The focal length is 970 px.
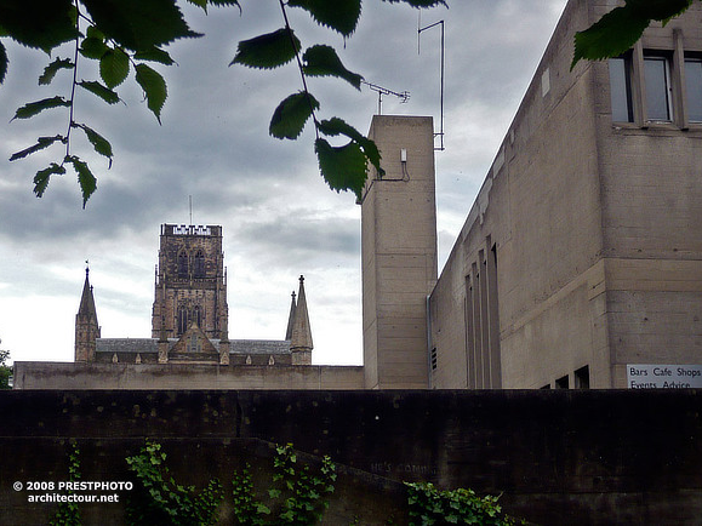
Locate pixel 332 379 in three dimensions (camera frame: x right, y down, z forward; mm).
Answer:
(-792, 5098, 42406)

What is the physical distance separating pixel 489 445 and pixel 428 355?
23276mm

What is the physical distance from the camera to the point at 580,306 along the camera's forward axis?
19643mm

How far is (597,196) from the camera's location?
62.8ft

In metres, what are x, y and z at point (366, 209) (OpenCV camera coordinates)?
(0.60, -2.06, 37.19)

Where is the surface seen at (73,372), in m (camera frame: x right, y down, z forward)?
(-11.54, 4.56, 40.43)

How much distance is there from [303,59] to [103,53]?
3.55 feet

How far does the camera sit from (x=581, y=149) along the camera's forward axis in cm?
1986

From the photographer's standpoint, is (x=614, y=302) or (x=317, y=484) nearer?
(x=317, y=484)

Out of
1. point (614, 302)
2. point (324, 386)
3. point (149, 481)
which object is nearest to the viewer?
point (149, 481)

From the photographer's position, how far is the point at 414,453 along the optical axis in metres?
12.5

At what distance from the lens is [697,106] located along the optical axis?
1991cm

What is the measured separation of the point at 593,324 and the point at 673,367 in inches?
66.1

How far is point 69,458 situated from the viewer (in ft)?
33.3

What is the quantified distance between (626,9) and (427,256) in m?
33.0

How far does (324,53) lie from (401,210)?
32910mm

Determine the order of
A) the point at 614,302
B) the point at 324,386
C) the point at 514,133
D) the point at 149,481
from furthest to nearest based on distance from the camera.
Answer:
the point at 324,386 > the point at 514,133 > the point at 614,302 > the point at 149,481

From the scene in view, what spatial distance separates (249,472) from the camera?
10.3m

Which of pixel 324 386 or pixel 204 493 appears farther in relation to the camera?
pixel 324 386

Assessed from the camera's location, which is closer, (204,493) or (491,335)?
(204,493)

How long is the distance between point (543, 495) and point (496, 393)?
1.39 metres

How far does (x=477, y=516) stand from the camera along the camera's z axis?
35.1 ft

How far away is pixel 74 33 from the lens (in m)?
2.40
